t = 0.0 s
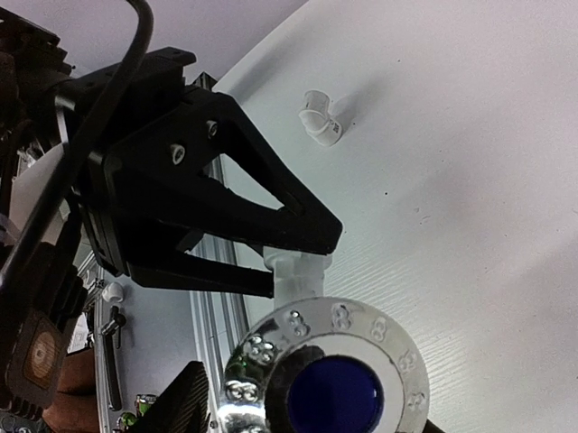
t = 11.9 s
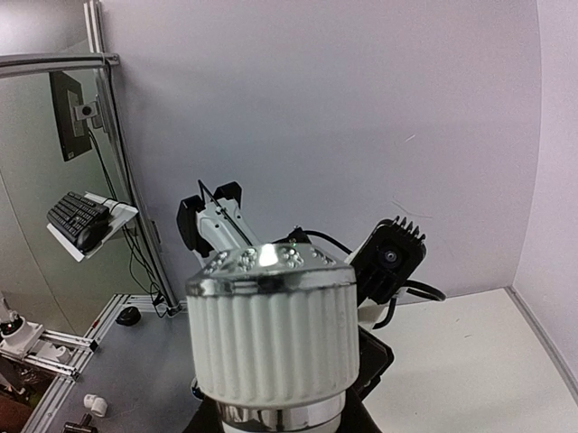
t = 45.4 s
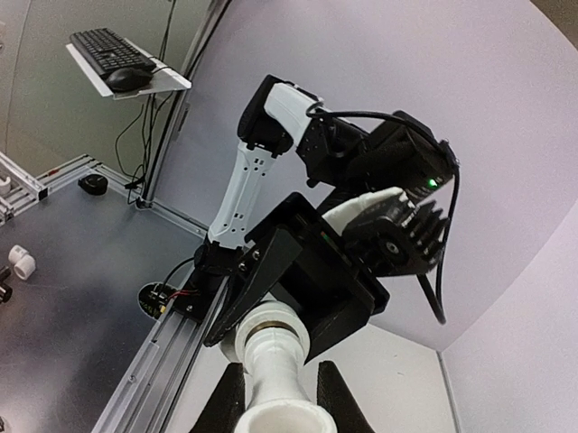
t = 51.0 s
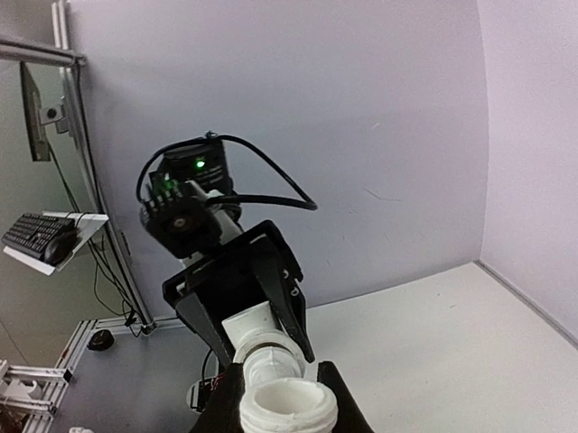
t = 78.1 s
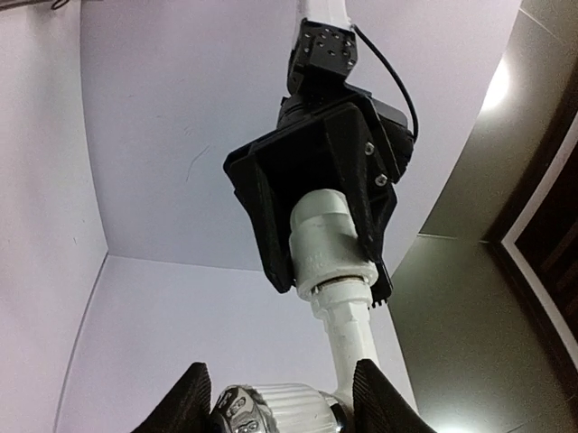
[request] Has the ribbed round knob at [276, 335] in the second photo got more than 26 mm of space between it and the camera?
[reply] yes
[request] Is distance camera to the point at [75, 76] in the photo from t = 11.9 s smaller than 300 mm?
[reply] no
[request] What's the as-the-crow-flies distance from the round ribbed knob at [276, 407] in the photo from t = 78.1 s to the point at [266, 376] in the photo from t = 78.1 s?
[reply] That's roughly 763 mm.
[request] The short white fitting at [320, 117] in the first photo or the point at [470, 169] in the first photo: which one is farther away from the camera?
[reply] The short white fitting at [320, 117] in the first photo lies farther out.
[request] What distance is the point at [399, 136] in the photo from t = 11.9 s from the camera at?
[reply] The camera is 653 mm from the point at [399, 136] in the photo from t = 11.9 s.
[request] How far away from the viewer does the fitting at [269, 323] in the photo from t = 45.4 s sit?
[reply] 152 mm or so.
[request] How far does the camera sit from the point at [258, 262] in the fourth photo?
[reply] About 208 mm from the camera.
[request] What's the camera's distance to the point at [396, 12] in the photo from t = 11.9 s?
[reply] I'd say 534 mm.
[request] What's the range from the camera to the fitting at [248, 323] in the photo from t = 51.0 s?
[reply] Looks like 176 mm.
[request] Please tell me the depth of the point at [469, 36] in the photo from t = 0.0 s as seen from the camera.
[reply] Maybe 290 mm.
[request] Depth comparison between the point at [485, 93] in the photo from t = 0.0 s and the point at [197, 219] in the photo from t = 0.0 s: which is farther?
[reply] My answer is the point at [485, 93] in the photo from t = 0.0 s.
